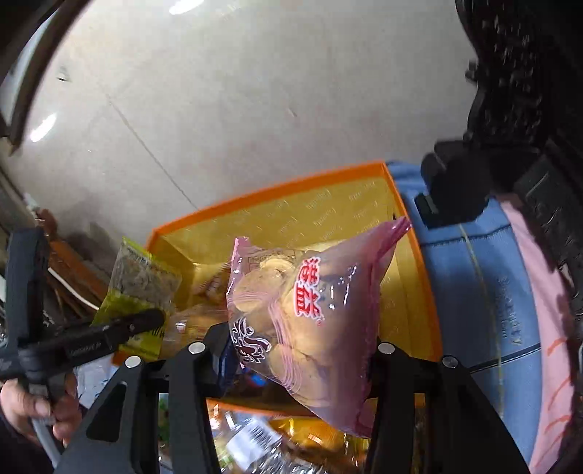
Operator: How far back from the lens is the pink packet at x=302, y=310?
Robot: Somewhere near 3.0 inches.
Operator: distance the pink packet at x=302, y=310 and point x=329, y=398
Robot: Roughly 1.4 inches.
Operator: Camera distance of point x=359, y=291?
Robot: 3.0 inches or so.
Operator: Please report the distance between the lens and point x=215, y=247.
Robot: I'd say 13.4 inches.
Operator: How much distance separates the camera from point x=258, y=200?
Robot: Its depth is about 10.5 inches.
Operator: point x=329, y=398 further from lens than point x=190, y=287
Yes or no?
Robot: no
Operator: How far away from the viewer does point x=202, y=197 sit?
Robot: That's 15.1 inches.
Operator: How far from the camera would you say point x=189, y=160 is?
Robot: Point x=189, y=160 sits about 12.5 inches away.
